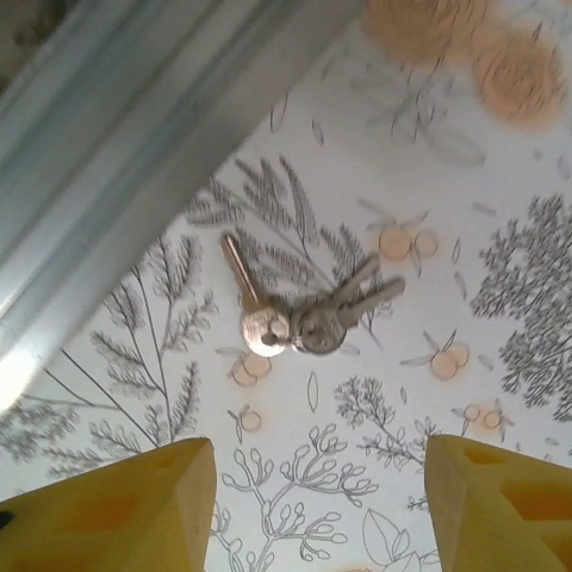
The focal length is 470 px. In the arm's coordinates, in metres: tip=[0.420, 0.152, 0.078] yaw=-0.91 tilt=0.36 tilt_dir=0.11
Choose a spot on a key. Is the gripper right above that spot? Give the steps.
Key: pixel (240, 272)
Where the gripper would land: (283, 363)
Error right in the picture ~ -0.012 m
Error up in the picture ~ 0.031 m
Picture right, in the arm's axes = (cos(yaw), sin(yaw)) = (cos(-0.91), sin(-0.91)) = (0.614, -0.790)
Picture up, in the arm's axes = (-sin(yaw), cos(yaw)) = (0.790, 0.614)
Move = error right * picture right + error up * picture up = -0.012 * (0.614, -0.790) + 0.031 * (0.790, 0.614) = (0.017, 0.029) m
Target = tip + move = (0.420, 0.152) + (0.017, 0.029) = (0.437, 0.181) m
Length of the move = sqrt(0.017**2 + 0.029**2) = 0.034 m
Lined up (within 0.02 m)? 0.034 >= 0.02, so no
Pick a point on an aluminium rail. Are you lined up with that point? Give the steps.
Aluminium rail: pixel (106, 155)
Where the gripper would land: (283, 363)
Error right in the picture ~ -0.050 m
Error up in the picture ~ 0.067 m
Picture right, in the arm's axes = (cos(yaw), sin(yaw)) = (cos(-0.91), sin(-0.91)) = (0.614, -0.790)
Picture up, in the arm's axes = (-sin(yaw), cos(yaw)) = (0.790, 0.614)
Move = error right * picture right + error up * picture up = -0.050 * (0.614, -0.790) + 0.067 * (0.790, 0.614) = (0.022, 0.081) m
Target = tip + move = (0.420, 0.152) + (0.022, 0.081) = (0.442, 0.233) m
Length of the move = sqrt(0.022**2 + 0.081**2) = 0.084 m
Lined up (within 0.02 m)? 0.084 >= 0.02, so no
